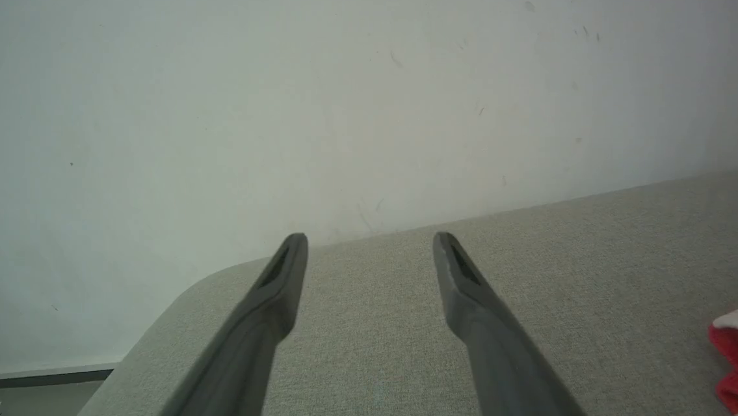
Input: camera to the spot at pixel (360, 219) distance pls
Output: Approx. 63.2 centimetres.
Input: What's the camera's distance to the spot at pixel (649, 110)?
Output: Approx. 48.7 centimetres.
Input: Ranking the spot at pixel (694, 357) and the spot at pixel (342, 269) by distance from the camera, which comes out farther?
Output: The spot at pixel (342, 269).
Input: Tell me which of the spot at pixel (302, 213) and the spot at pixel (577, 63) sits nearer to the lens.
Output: The spot at pixel (577, 63).
